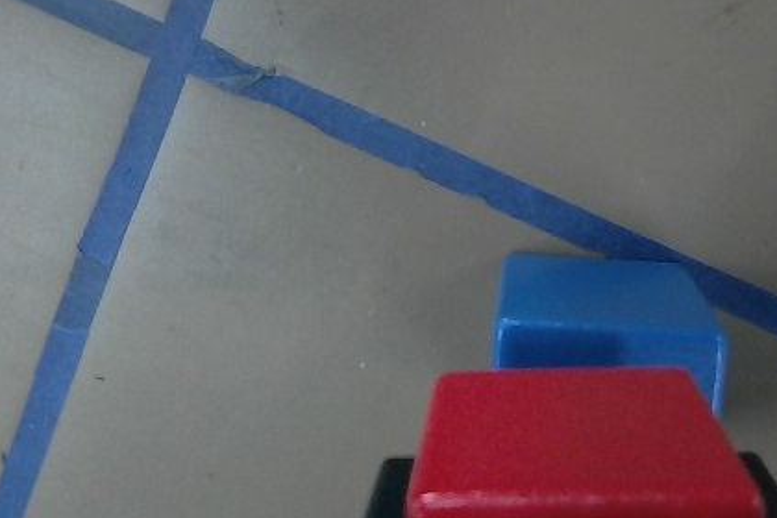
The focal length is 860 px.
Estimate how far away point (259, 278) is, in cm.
22.9
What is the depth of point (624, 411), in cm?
14.8
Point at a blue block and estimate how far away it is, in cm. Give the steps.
Location: (604, 322)
Edge pixels: (497, 296), (730, 347)
Size in pixels = sqrt((730 - 497)^2 + (347 - 296)^2) = 239 px
Actual size ≈ 5.1 cm
Depth = focal length * actual size / size in pixels = 860 * 5.1 / 239 = 18.4 cm
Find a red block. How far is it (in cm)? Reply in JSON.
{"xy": [585, 500], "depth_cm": 12.4}
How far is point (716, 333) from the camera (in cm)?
17.8
